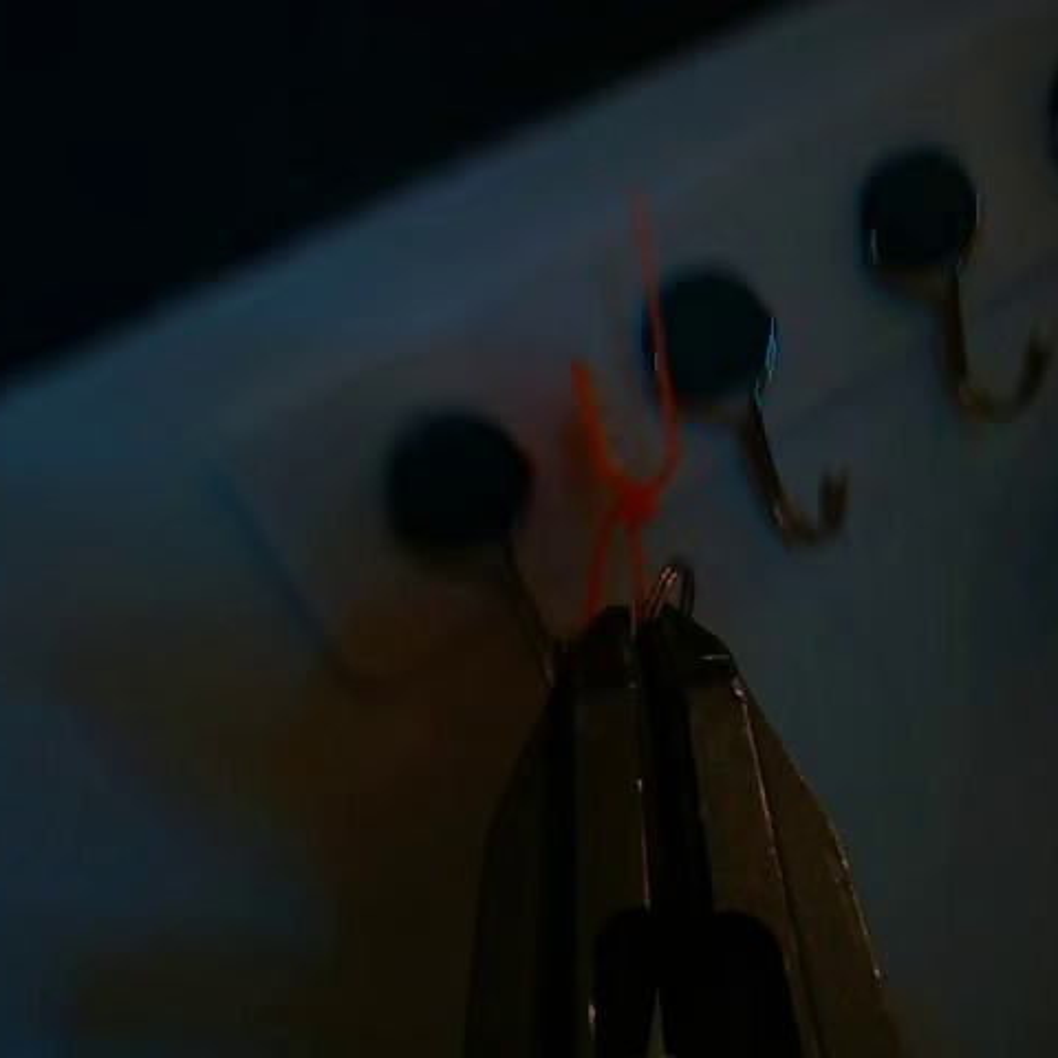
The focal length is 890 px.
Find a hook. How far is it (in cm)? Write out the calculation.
Position in the image: (719, 329)
Edge pixels: (686, 273), (811, 546)
Size in the image = sqrt((811 - 686)^2 + (546 - 273)^2) = 300 px
Actual size ≈ 4.4 cm
Distance from the camera = focal length * actual size / size in the image = 890 * 4.4 / 300 = 13.1 cm
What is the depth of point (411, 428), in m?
0.111
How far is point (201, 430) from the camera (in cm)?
10.6
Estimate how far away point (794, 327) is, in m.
0.124
